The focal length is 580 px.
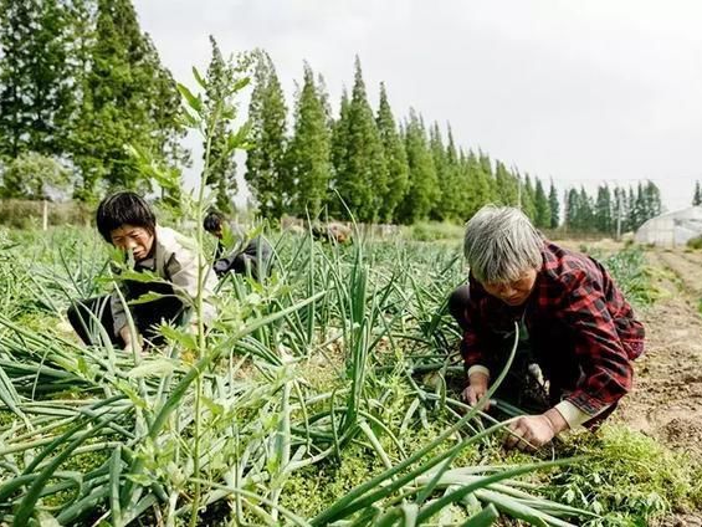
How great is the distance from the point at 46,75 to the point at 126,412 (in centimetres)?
1882

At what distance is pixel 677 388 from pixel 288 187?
20526mm

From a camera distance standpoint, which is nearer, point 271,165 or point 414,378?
point 414,378

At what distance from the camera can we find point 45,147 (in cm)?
1690

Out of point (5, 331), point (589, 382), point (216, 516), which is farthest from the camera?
point (5, 331)

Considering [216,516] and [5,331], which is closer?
[216,516]

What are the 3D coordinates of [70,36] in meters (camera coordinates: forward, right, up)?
(17.13, -8.35, 6.74)

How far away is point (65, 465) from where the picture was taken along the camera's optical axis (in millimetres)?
1227

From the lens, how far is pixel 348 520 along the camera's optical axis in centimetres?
94

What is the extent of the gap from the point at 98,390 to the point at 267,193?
69.2 ft

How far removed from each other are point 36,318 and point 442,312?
1890 mm

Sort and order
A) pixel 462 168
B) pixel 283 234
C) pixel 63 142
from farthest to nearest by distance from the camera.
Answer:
pixel 462 168 > pixel 63 142 > pixel 283 234

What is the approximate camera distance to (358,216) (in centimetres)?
2405

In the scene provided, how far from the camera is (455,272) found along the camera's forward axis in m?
3.02

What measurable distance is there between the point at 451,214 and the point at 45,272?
32.8 m

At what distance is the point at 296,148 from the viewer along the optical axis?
2197 centimetres

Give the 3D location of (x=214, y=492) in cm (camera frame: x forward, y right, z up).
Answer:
(92, -22, -37)

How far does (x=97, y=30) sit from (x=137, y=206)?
1832 centimetres

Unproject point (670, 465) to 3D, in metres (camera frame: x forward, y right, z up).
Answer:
(1.43, 0.79, -0.50)

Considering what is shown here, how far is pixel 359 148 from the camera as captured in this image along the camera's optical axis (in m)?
24.7

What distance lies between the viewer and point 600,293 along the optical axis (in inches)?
64.1

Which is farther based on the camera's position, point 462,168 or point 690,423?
point 462,168

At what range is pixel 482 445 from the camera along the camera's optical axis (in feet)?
5.04
